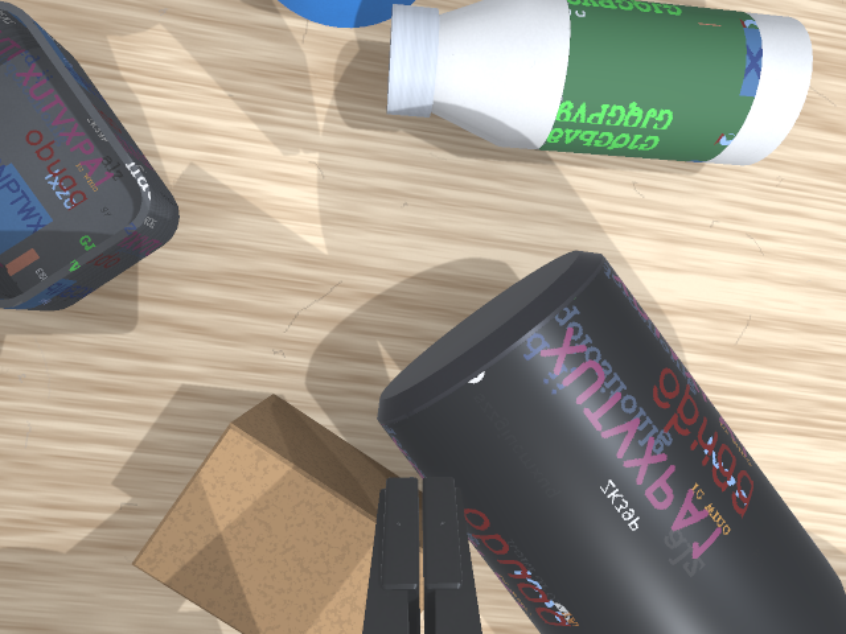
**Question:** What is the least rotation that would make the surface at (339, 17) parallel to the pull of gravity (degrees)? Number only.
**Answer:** 1

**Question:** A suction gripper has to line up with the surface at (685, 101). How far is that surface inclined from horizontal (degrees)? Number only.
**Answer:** 34

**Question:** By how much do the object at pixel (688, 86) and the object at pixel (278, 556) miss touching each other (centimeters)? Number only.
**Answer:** 9.3

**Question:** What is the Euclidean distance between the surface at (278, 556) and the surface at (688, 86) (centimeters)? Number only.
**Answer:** 16.1

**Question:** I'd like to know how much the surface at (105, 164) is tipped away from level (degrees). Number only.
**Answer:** 0

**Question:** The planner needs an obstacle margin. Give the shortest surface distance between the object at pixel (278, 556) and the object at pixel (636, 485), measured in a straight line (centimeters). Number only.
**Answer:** 0.5

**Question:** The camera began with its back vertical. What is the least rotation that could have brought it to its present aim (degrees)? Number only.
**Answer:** 84

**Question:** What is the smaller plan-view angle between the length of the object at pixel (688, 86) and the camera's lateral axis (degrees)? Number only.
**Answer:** 3

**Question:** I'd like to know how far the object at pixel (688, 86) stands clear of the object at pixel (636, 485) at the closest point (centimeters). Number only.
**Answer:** 3.5

